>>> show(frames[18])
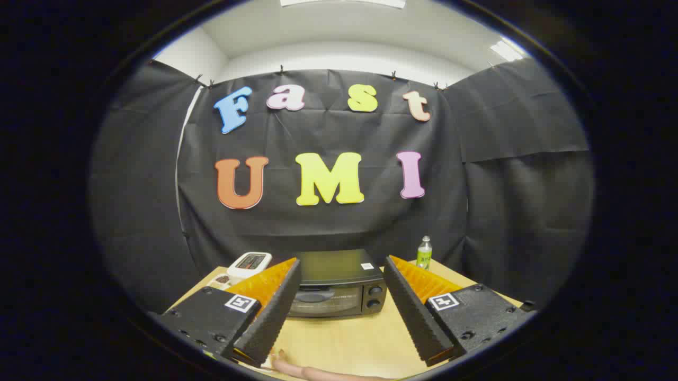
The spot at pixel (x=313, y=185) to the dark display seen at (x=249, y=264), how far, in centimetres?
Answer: Around 51.6 centimetres.
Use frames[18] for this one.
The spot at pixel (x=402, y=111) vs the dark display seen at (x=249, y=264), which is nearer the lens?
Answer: The dark display seen at (x=249, y=264).
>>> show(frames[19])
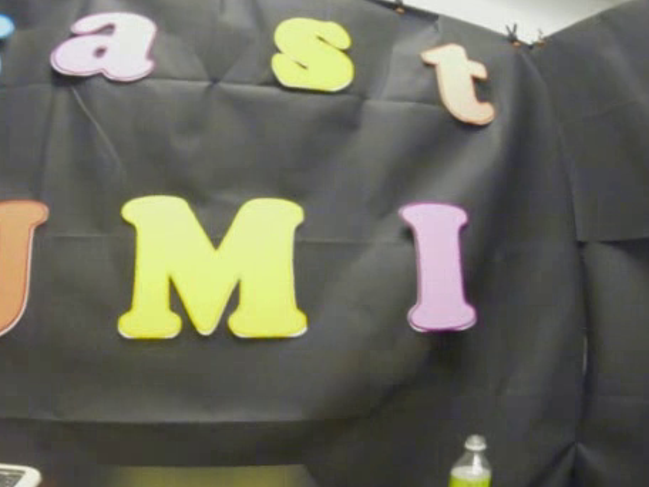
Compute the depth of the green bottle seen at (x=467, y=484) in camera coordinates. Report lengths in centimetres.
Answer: Around 53.9 centimetres.
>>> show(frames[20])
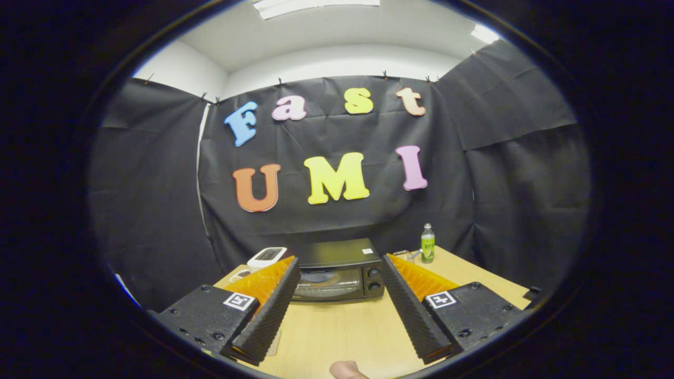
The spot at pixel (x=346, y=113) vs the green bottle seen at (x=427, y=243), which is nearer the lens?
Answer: The green bottle seen at (x=427, y=243).
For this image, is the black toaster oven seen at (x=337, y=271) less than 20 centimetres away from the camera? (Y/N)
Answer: N.
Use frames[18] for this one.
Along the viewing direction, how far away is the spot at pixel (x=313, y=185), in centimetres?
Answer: Around 84.0 centimetres.
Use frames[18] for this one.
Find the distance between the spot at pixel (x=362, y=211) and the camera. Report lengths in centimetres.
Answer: Around 85.1 centimetres.
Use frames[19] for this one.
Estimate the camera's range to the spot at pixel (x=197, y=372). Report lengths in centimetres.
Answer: Around 73.1 centimetres.
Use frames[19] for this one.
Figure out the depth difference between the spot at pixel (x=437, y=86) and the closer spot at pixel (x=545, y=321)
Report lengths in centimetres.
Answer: Around 16.3 centimetres.
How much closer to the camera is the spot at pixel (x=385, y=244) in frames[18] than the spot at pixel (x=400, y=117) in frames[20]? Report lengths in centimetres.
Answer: 15.7 centimetres.
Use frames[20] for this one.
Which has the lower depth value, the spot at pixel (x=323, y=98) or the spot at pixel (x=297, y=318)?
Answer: The spot at pixel (x=297, y=318).
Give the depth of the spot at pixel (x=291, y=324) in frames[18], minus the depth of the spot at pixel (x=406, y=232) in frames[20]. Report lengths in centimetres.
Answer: -58.8 centimetres.
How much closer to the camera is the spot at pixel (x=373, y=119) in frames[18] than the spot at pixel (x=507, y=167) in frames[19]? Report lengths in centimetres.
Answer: 17.7 centimetres.
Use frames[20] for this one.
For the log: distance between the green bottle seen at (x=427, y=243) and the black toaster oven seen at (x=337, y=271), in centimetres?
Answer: Around 42.0 centimetres.
